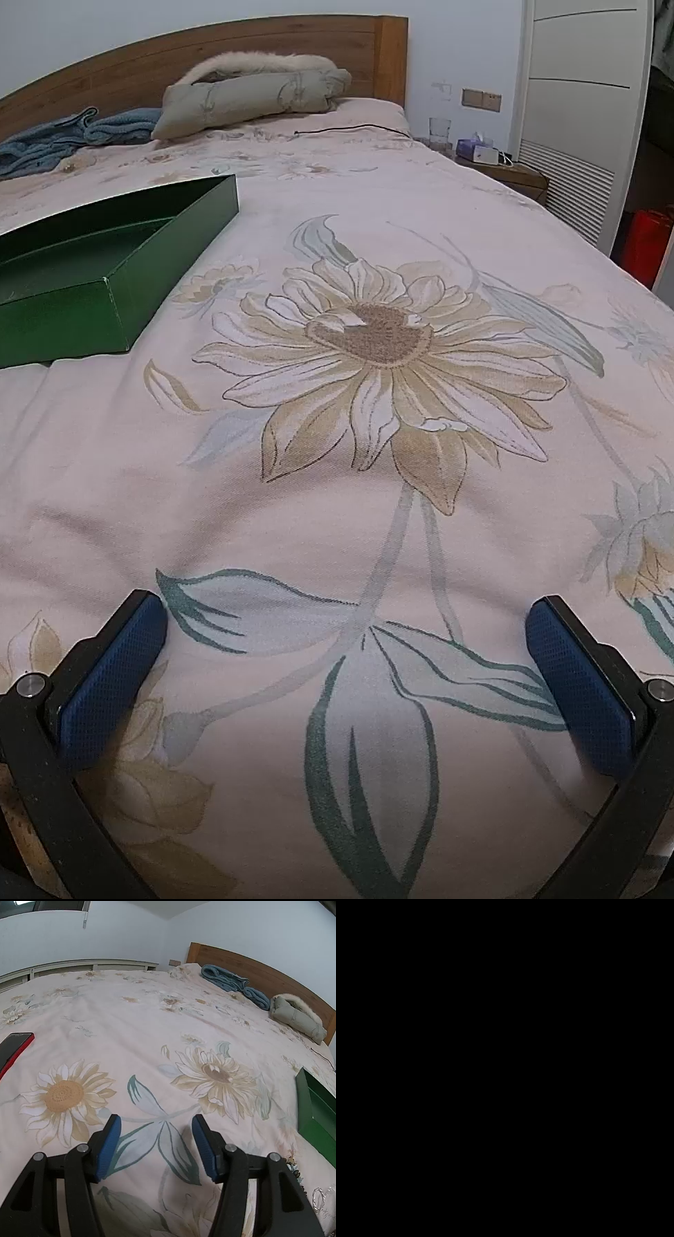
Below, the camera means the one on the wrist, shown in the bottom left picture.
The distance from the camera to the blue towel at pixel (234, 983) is 114 centimeters.
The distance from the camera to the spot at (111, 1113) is 13 centimeters.
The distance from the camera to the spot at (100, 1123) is 12 centimeters.
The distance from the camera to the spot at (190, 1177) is 10 centimeters.
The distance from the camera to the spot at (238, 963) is 129 centimeters.
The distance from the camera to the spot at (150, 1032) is 27 centimeters.
